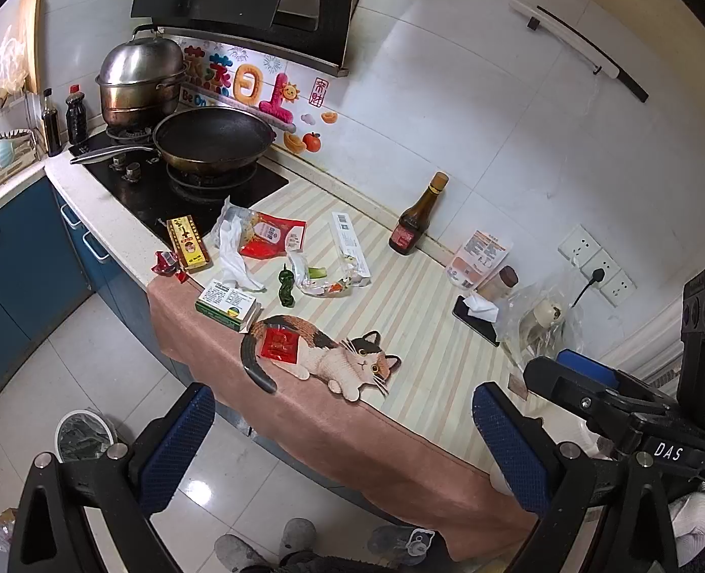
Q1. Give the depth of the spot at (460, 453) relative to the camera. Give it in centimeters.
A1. It's roughly 51.7 cm from the lens.

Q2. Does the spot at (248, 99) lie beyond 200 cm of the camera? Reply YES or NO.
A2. NO

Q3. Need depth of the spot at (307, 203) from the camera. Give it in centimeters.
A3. It's about 80.9 cm away.

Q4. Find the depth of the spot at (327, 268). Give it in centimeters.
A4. It's about 69.1 cm away.

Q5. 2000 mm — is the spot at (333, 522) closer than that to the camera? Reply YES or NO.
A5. YES

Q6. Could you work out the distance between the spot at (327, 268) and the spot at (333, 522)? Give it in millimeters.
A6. Approximately 1004 mm.

